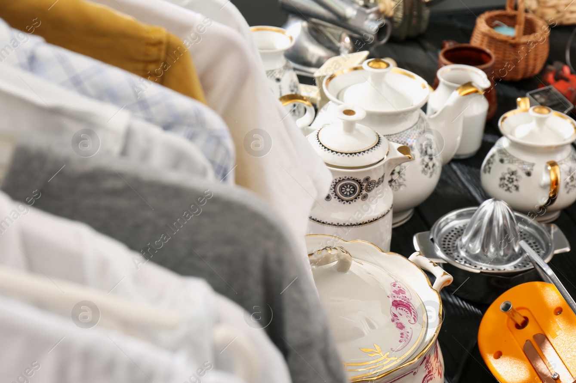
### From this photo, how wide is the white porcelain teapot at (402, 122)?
Roughly 0.180 m

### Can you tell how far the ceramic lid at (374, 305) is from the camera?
Roughly 0.739 m

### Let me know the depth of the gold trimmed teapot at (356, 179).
Roughly 0.869 m

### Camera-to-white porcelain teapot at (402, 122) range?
Roughly 0.961 m

